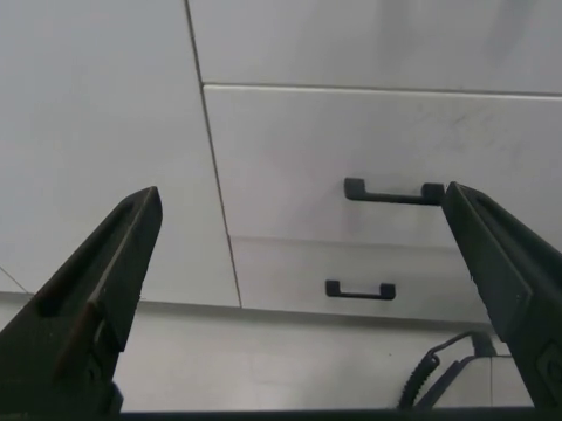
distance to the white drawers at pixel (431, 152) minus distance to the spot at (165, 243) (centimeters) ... -10.6
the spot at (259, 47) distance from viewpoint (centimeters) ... 28.1
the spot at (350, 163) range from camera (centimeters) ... 37.0
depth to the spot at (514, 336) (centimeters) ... 9.4
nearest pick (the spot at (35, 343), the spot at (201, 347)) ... spot at (35, 343)
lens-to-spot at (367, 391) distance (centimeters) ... 65.2
